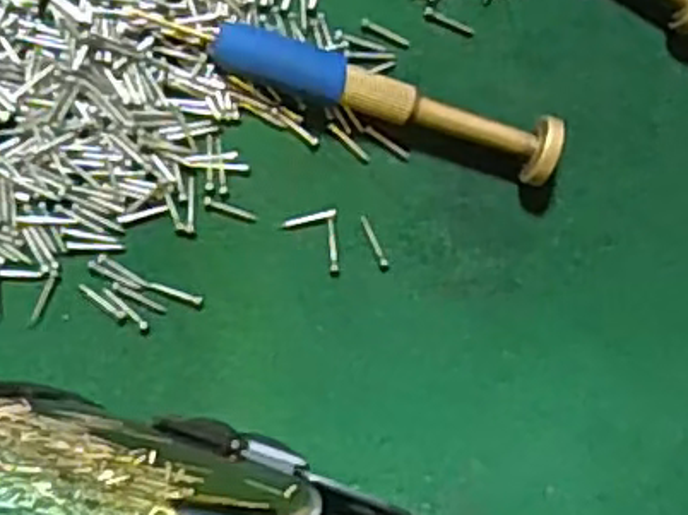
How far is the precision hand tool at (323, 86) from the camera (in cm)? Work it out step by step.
Edge pixels: (132, 14), (559, 158)
True span parallel to the image plane: about 10.0 cm
Span in pixels = sqrt((559 - 132)^2 + (158 - 14)^2) = 451 px
Focal length: about 990 px
Distance from the camera = focal length * true span / span in pixels = 990 * 10.0 / 451 = 22.0 cm
